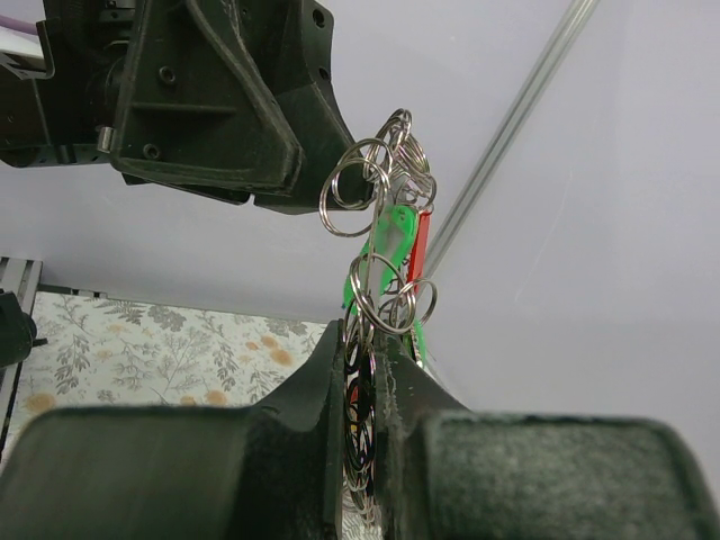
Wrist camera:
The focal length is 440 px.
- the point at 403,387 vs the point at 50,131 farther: The point at 50,131
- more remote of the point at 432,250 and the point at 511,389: The point at 432,250
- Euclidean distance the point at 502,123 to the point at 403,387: 92.0 centimetres
